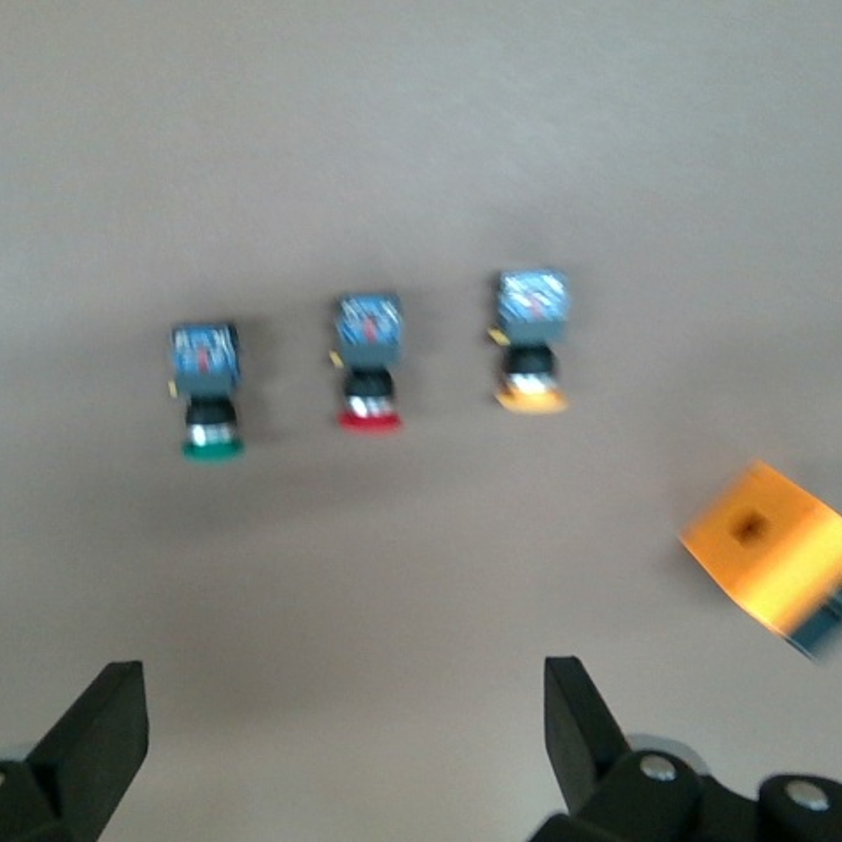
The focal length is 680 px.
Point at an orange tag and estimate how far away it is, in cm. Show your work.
Position in the image: (781, 555)
Edges: (742, 609), (832, 510)
Span in the image = sqrt((832 - 742)**2 + (609 - 510)**2) = 134 px
Actual span ~ 7.0 cm
Depth = focal length * actual span / span in the image = 680 * 7.0 / 134 = 35.5 cm
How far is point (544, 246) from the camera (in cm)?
38.4
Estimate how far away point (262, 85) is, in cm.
36.0
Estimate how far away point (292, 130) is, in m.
0.366
